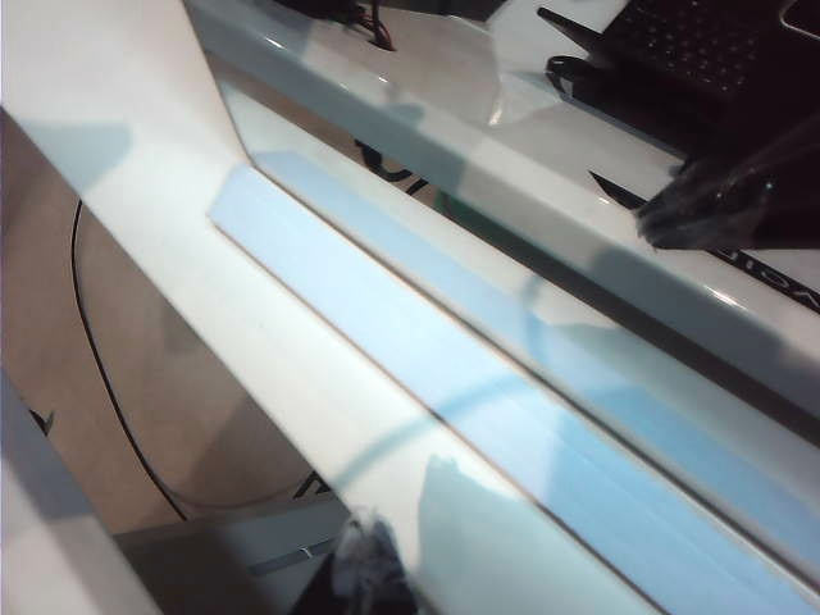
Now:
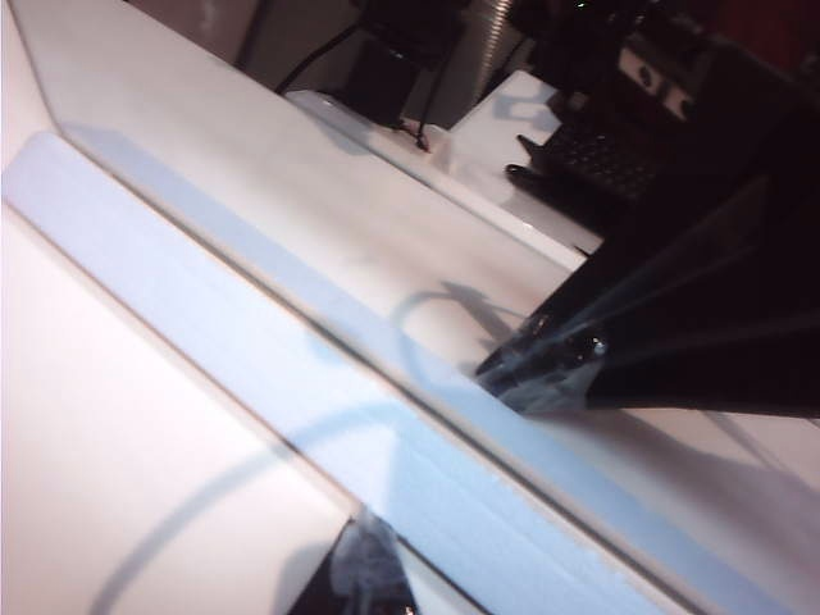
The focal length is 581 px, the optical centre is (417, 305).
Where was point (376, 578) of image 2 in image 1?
on the gripper
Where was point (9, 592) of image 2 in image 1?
out of view
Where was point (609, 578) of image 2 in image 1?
out of view
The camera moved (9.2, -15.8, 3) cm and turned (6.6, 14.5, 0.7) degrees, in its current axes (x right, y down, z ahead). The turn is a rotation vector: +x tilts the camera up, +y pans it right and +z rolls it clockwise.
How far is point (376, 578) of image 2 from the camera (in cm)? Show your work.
Match in image 1: it moves with the camera, so can't triangulate
Depth ≈ 8.2 cm
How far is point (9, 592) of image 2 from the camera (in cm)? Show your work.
Match in image 1: out of view, so can't triangulate
Depth ≈ 10.5 cm
